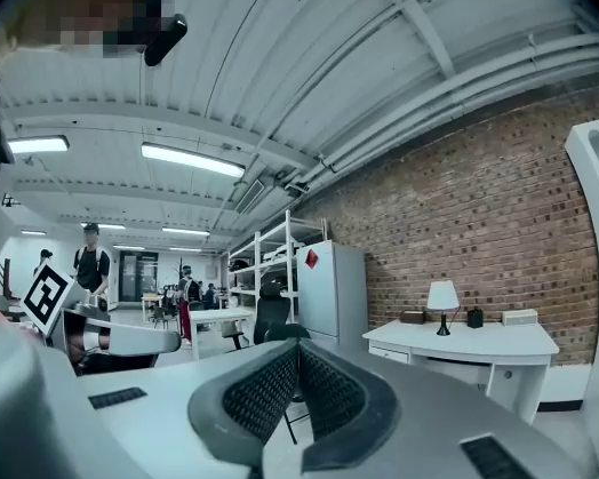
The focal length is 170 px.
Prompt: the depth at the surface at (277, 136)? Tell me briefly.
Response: That's 2.06 m.

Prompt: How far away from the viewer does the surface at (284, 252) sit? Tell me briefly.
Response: Estimated at 2.27 m.

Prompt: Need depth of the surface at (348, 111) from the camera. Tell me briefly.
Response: That's 1.71 m.

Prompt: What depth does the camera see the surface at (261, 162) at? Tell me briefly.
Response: The surface at (261, 162) sits about 2.51 m away.

